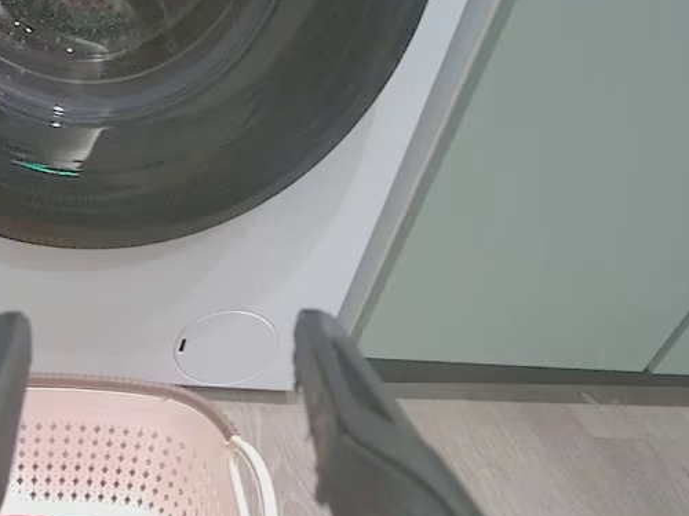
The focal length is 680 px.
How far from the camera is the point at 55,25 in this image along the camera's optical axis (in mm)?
488

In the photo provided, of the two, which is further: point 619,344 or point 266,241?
point 619,344

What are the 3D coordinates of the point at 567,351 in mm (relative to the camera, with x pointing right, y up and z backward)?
(256, -111, -883)

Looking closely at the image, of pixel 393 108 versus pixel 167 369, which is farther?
pixel 167 369

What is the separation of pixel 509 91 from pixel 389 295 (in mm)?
232

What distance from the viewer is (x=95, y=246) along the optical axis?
0.537 metres

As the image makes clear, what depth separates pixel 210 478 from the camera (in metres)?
0.546

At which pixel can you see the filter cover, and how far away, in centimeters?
[229,347], 71.2 centimeters

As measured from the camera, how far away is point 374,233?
70.7cm

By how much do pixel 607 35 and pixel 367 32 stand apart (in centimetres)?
23.4

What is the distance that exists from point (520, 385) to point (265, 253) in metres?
0.494

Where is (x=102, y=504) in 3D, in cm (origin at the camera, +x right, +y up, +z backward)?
(-21.4, -22.3, -58.2)

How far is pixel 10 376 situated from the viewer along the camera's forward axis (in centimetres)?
8.6

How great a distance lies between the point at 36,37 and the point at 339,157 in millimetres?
271

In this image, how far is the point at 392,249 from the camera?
2.315 ft

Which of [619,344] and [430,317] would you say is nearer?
[430,317]

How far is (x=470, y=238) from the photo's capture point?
717 mm

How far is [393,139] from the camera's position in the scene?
0.610m
